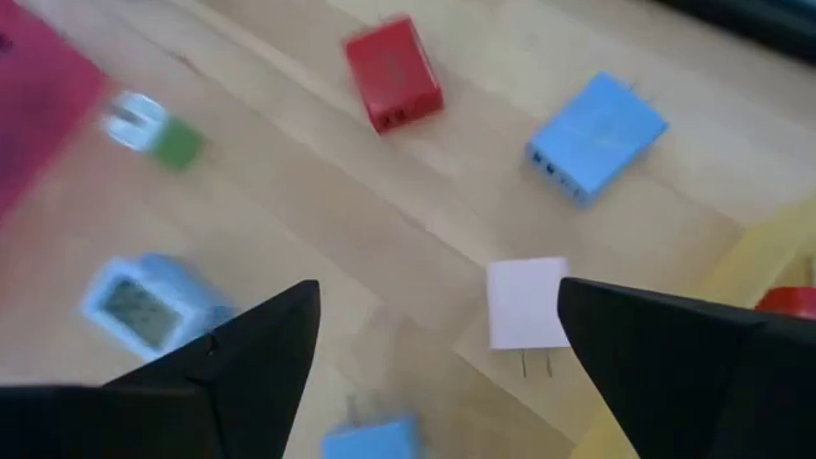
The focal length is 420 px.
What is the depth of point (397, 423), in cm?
19.9
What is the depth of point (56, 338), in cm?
27.4
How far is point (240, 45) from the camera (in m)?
0.299
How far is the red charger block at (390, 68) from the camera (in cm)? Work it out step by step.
Real span ≈ 5.7 cm
Edge pixels: (375, 29), (411, 119)
Apparent span = sqrt((411 - 375)^2 + (119 - 29)^2) = 97 px
Distance = focal length * real span / apparent span = 420 * 5.7 / 97 = 24.7 cm
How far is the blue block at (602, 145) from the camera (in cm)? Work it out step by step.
Real span ≈ 4.4 cm
Edge pixels: (565, 107), (624, 167)
Apparent span = sqrt((624 - 565)^2 + (167 - 107)^2) = 84 px
Distance = focal length * real span / apparent span = 420 * 4.4 / 84 = 22.0 cm
